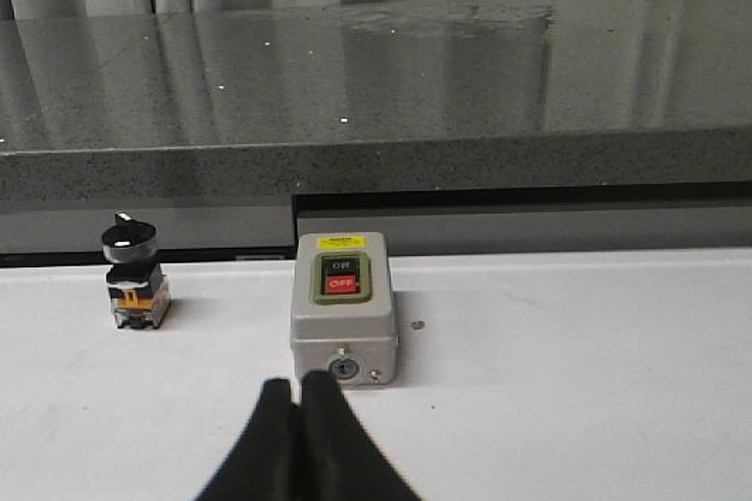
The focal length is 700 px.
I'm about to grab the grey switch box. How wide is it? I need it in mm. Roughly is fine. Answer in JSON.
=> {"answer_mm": 55}
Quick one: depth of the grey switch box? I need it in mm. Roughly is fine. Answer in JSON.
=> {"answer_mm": 374}
